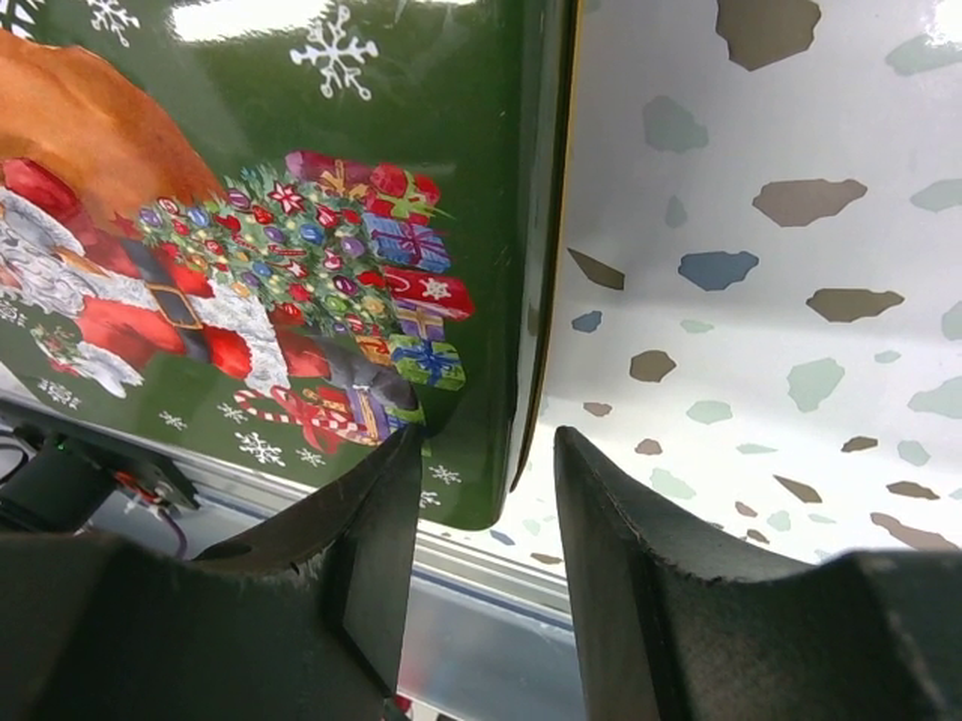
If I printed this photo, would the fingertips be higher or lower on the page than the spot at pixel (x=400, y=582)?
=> higher
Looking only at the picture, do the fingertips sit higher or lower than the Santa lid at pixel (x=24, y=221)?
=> lower
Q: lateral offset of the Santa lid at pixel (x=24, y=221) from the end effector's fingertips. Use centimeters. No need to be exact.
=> left: 10 centimeters
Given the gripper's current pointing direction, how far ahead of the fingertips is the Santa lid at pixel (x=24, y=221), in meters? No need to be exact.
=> approx. 0.02 meters
